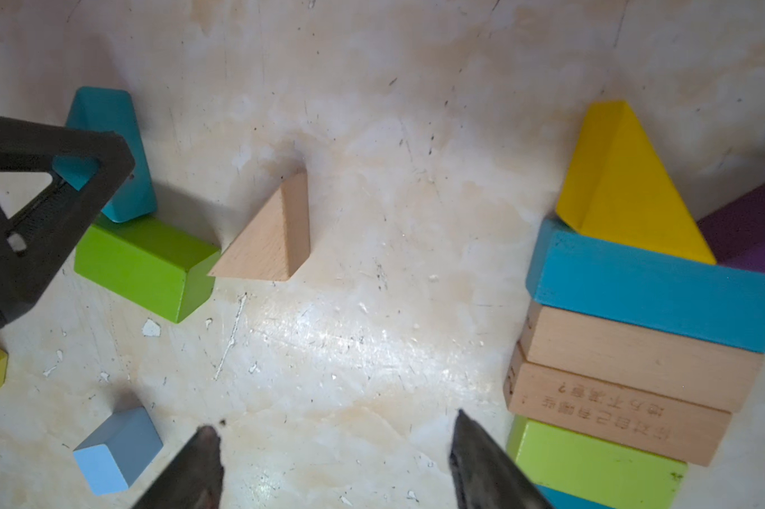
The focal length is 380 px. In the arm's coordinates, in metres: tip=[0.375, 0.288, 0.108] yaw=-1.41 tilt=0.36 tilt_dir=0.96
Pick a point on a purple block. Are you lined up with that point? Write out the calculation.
Purple block: pixel (755, 236)
Spot straight below the gripper: (390, 302)
Gap right in the picture: about 0.118 m
Gap up in the picture: about 0.043 m
Picture right, in the arm's axes = (cos(yaw), sin(yaw)) = (cos(-1.41), sin(-1.41)) = (0.160, -0.987)
Picture up, in the arm's axes = (-sin(yaw), cos(yaw)) = (0.987, 0.160)
Move = gap right * picture right + gap up * picture up = 0.118 * (0.160, -0.987) + 0.043 * (0.987, 0.160) = (0.061, -0.110) m
Target = tip + move = (0.375, 0.288) + (0.061, -0.110) = (0.436, 0.178) m
Distance to move = sqrt(0.061^2 + (-0.110)^2) = 0.126 m
Lined up (within 0.02 m)? 0.126 >= 0.02, so no
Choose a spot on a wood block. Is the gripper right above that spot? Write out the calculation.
Wood block: pixel (621, 203)
Spot straight below the gripper: (390, 302)
Gap right in the picture: about 0.077 m
Gap up in the picture: about 0.052 m
Picture right, in the arm's axes = (cos(yaw), sin(yaw)) = (cos(-1.41), sin(-1.41)) = (0.160, -0.987)
Picture up, in the arm's axes = (-sin(yaw), cos(yaw)) = (0.987, 0.160)
Move = gap right * picture right + gap up * picture up = 0.077 * (0.160, -0.987) + 0.052 * (0.987, 0.160) = (0.064, -0.068) m
Target = tip + move = (0.375, 0.288) + (0.064, -0.068) = (0.439, 0.220) m
Distance to move = sqrt(0.064^2 + (-0.068)^2) = 0.093 m
Lined up (within 0.02 m)? 0.093 >= 0.02, so no
